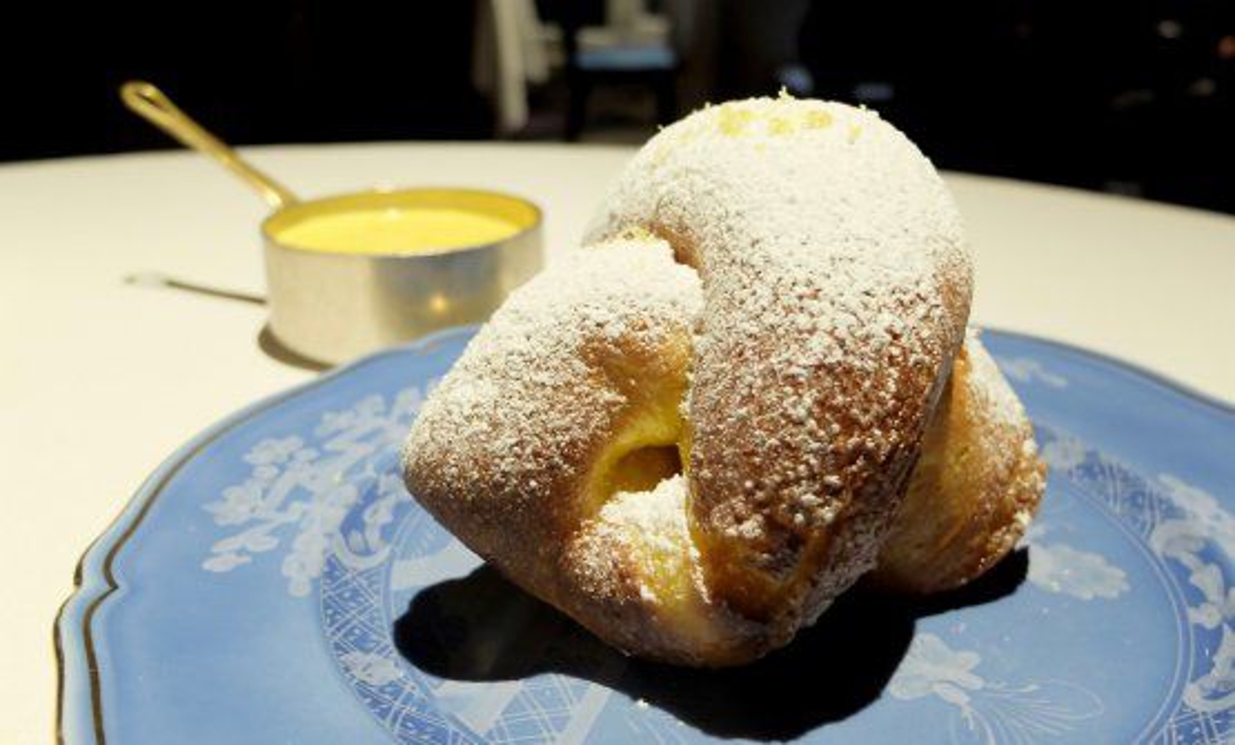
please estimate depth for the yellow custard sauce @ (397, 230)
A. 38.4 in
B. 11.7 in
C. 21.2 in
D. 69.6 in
C. 21.2 in

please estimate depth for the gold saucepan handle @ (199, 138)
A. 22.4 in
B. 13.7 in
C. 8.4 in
A. 22.4 in

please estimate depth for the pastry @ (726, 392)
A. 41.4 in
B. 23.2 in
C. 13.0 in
C. 13.0 in

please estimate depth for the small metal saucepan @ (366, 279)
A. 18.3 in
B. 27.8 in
A. 18.3 in

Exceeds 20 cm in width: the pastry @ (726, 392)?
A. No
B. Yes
A. No

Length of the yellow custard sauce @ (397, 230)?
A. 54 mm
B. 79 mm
B. 79 mm

